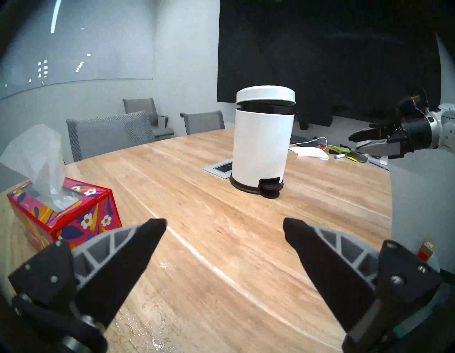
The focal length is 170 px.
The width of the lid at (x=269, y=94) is 4.2 cm.
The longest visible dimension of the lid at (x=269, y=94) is 15.2 cm.
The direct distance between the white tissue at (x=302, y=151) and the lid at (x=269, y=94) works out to 59.6 cm.
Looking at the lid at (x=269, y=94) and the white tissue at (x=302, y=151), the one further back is the white tissue.
